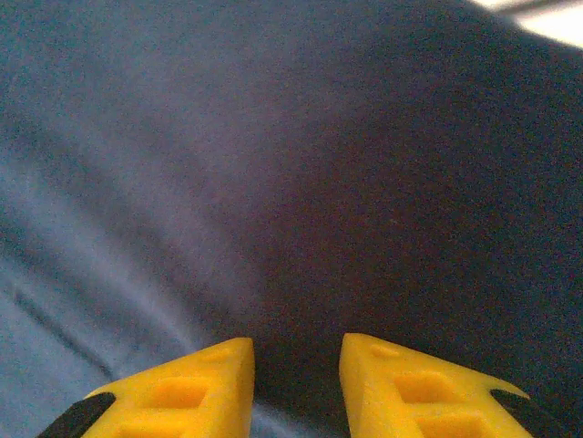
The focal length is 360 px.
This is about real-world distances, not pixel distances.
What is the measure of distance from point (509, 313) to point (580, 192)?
29 mm

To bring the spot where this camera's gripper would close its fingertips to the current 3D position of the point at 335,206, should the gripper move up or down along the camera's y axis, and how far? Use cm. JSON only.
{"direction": "up", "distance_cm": 3.8}

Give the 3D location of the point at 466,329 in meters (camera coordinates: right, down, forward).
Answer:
(0.041, 0.025, 0.083)

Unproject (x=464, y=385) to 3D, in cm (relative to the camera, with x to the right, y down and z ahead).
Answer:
(3.1, 2.9, 6.4)

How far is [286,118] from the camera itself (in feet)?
0.297

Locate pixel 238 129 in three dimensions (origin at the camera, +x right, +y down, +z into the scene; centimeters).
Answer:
(-1.4, -2.5, 9.5)

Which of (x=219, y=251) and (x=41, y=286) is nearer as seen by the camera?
(x=219, y=251)

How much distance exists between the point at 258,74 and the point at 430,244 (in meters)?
0.059

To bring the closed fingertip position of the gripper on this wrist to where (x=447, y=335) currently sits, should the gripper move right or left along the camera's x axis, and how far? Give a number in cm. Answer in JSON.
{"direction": "right", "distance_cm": 3.5}

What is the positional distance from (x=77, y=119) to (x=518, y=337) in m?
0.136

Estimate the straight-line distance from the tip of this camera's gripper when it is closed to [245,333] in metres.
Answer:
0.018

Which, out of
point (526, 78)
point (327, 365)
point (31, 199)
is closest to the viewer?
point (526, 78)

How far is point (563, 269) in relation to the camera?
75mm

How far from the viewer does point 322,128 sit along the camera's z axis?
0.288ft

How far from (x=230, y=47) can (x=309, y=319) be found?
7.4cm

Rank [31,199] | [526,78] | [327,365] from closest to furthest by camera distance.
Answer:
[526,78], [327,365], [31,199]

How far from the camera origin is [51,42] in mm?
112

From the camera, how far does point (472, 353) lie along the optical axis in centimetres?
8.3

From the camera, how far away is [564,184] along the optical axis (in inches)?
2.87

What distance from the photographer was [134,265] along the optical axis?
0.113m

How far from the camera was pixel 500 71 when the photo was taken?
74 mm

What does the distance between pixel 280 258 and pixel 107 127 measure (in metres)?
0.067

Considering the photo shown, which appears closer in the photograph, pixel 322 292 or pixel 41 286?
pixel 322 292

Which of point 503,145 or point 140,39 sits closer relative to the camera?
point 503,145

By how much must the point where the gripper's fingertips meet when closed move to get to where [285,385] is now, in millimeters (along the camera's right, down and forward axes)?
(-4, 11, 7)

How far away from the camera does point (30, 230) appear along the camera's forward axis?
12.7cm
